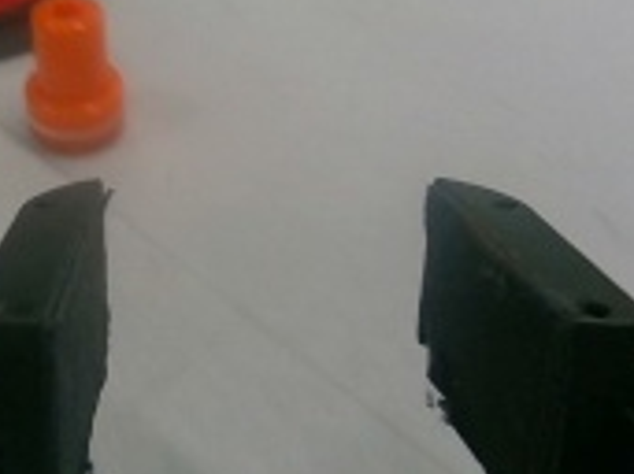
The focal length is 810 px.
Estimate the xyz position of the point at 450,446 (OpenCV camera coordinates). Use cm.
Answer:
(2.6, 4.1, 16.7)

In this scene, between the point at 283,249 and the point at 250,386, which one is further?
the point at 283,249

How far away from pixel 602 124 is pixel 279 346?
12.4 centimetres

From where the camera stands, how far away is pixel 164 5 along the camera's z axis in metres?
0.257

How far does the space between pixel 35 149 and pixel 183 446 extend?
93 mm

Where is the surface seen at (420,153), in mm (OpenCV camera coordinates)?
(27, -23, 225)

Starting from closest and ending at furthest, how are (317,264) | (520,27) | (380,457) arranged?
(380,457) < (317,264) < (520,27)

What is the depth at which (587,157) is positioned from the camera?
23.2 cm

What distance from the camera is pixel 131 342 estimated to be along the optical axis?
0.171 meters

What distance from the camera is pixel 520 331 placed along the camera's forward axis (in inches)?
3.16

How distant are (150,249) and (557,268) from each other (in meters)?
0.123

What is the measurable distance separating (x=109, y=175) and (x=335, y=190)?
0.191ft

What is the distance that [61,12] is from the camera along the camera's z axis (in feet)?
0.624

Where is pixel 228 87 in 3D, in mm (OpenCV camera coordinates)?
(-26, -44, 233)

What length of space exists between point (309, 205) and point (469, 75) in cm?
7.7

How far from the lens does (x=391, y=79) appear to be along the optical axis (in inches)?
9.64

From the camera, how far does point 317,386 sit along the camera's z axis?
17.1 cm

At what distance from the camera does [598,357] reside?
7.4cm

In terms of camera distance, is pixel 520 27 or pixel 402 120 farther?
pixel 520 27

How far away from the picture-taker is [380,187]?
21.4cm

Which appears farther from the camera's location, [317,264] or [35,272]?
[317,264]

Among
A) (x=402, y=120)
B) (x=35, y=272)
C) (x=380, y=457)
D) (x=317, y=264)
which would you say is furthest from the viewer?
(x=402, y=120)

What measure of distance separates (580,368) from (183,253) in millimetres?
127
